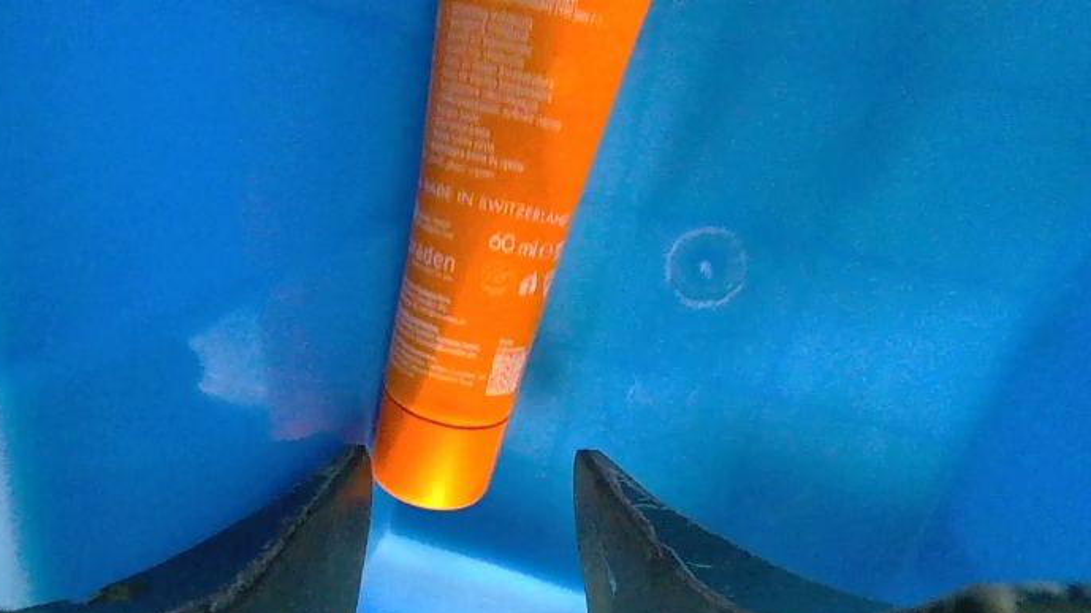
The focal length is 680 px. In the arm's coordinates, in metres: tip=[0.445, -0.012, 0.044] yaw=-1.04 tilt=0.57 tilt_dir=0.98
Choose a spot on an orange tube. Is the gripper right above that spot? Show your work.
Orange tube: at (528, 54)
Spot straight below the gripper: (468, 467)
Error right in the picture ≈ 0.013 m
Error up in the picture ≈ 0.082 m
Picture right, in the arm's axes = (cos(yaw), sin(yaw)) = (cos(-1.04), sin(-1.04)) = (0.506, -0.862)
Picture up, in the arm's axes = (-sin(yaw), cos(yaw)) = (0.862, 0.506)
Move = error right × picture right + error up × picture up = 0.013 × (0.506, -0.862) + 0.082 × (0.862, 0.506) = (0.077, 0.030) m
Goal = tip + move = (0.445, -0.012) + (0.077, 0.030) = (0.522, 0.018) m
Distance to move = √(0.077² + 0.030²) = 0.083 m
Lined up (within 0.02 m)? 0.083 ≥ 0.02, so no
